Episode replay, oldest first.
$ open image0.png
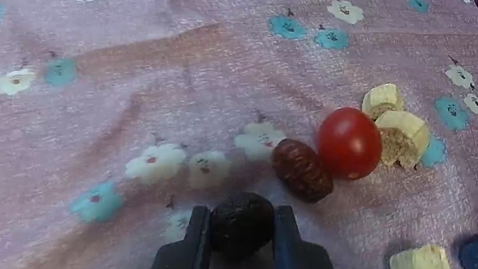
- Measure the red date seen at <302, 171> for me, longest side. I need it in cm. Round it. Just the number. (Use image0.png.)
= 3
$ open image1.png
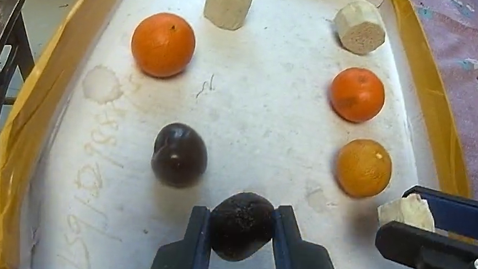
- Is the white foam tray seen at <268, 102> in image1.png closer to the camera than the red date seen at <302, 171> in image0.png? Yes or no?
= No.
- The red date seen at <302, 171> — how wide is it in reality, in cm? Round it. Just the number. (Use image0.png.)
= 2
